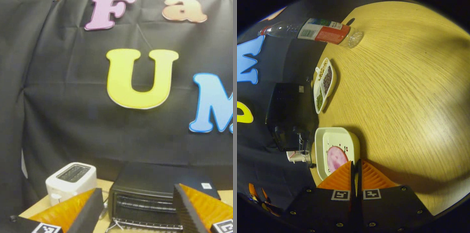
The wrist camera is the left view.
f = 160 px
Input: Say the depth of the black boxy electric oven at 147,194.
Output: 41.2 centimeters
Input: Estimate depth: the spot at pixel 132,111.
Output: 74.8 centimeters
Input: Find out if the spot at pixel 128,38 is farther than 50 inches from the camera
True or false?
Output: False
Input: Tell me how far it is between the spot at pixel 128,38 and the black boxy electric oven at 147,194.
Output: 79.3 centimeters
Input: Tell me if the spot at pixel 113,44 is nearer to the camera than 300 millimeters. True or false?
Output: False
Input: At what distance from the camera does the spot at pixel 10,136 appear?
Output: 75.2 centimeters
